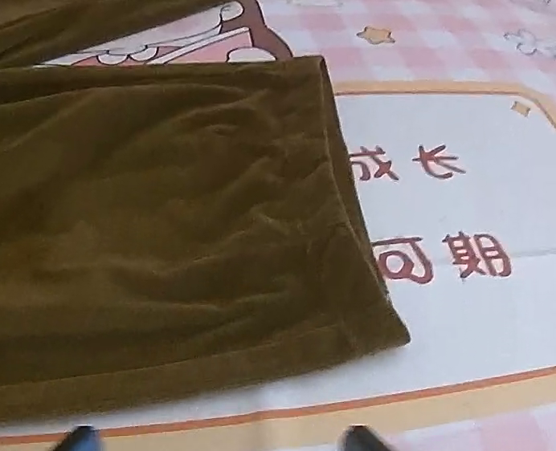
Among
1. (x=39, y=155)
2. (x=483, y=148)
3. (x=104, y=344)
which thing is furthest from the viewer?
(x=483, y=148)

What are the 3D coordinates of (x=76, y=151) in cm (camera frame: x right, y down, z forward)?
(-9.6, -3.7, 27.6)

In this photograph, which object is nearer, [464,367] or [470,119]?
[464,367]

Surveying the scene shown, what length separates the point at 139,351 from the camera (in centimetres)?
20.6

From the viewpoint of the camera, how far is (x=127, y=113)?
0.963 ft

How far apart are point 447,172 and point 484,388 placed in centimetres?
12.3

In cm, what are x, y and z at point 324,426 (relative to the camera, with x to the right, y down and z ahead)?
(1.7, 6.8, 19.5)

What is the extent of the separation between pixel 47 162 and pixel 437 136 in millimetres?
202

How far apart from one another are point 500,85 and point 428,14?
103 millimetres

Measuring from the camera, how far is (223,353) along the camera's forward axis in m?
0.208

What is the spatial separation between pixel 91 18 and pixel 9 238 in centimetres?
20.2

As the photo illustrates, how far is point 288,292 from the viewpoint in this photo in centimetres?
22.5

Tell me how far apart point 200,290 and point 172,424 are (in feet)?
0.173

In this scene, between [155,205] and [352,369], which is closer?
[352,369]

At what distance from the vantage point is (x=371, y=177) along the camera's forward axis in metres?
0.289

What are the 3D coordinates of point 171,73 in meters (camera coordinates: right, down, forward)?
(-0.058, -0.087, 0.327)

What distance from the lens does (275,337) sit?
21.3 cm

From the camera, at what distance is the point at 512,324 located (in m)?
0.229

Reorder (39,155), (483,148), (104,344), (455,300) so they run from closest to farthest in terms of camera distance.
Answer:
1. (104,344)
2. (455,300)
3. (39,155)
4. (483,148)

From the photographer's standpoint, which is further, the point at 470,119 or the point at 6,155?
the point at 470,119

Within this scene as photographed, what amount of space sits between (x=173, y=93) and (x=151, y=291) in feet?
0.426

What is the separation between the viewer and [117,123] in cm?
29.0

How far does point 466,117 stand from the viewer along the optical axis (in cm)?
33.2
